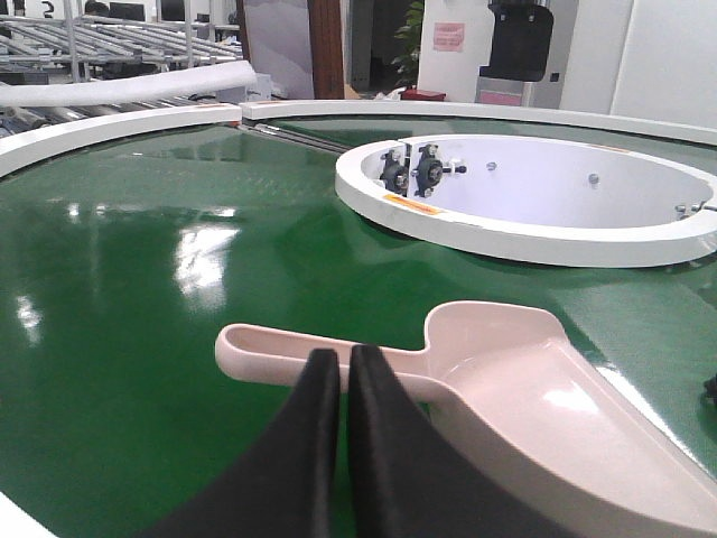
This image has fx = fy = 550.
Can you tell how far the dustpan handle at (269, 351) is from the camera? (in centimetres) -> about 28.5 cm
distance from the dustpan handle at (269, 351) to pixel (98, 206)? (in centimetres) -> about 53.1 cm
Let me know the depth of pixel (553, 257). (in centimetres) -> about 60.3 cm
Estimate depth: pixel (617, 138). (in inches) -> about 56.4 in
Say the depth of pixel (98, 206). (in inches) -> about 28.5 in
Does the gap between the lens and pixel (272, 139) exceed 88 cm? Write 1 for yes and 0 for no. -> 1
